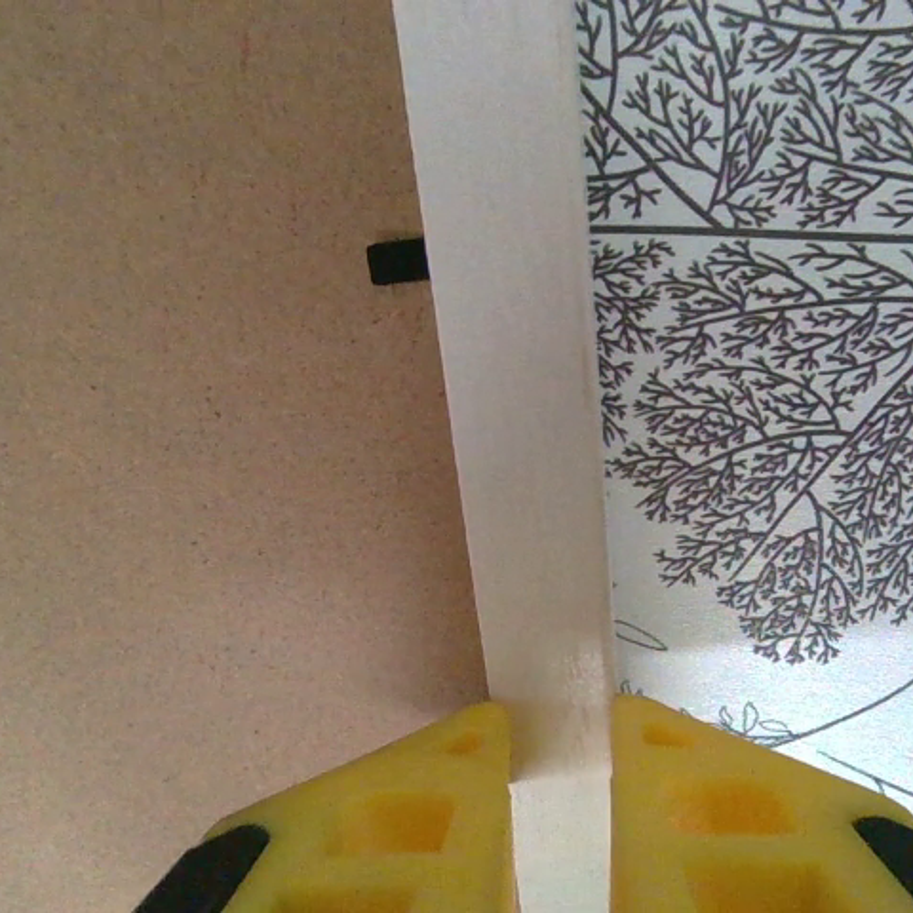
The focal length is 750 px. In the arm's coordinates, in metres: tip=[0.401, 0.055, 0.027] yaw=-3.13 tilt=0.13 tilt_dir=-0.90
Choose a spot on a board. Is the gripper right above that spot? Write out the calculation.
Board: at (162, 381)
Going straight down, the gripper lands at: (557, 728)
Gap right in the image ≈ -0.052 m
Gap up in the image ≈ 0.043 m
Image right, in the arm's axes = (cos(yaw), sin(yaw)) = (cos(-3.13), sin(-3.13)) = (-1.000, -0.012)
Image up, in the arm's axes = (-sin(yaw), cos(yaw)) = (0.012, -1.000)
Move = gap right × image right + gap up × image up = -0.052 × (-1.000, -0.012) + 0.043 × (0.012, -1.000) = (0.053, -0.042) m
Target = tip + move = (0.401, 0.055) + (0.053, -0.042) = (0.454, 0.013) m
Distance to move = √(0.053² + (-0.042)²) = 0.068 m
Lined up (within 0.02 m)? 0.068 ≥ 0.02, so no
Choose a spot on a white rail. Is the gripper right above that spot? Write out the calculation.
White rail: at (505, 343)
Going straight down, the gripper lands at: (557, 728)
Gap right in the image ≈ -0.005 m
Gap up in the image ≈ 0.049 m
Image right, in the arm's axes = (cos(yaw), sin(yaw)) = (cos(-3.13), sin(-3.13)) = (-1.000, -0.012)
Image up, in the arm's axes = (-sin(yaw), cos(yaw)) = (0.012, -1.000)
Move = gap right × image right + gap up × image up = -0.005 × (-1.000, -0.012) + 0.049 × (0.012, -1.000) = (0.006, -0.049) m
Target = tip + move = (0.401, 0.055) + (0.006, -0.049) = (0.407, 0.006) m
Distance to move = √(0.006² + (-0.049)²) = 0.049 m
Lined up (within 0.02 m)? 0.049 ≥ 0.02, so no
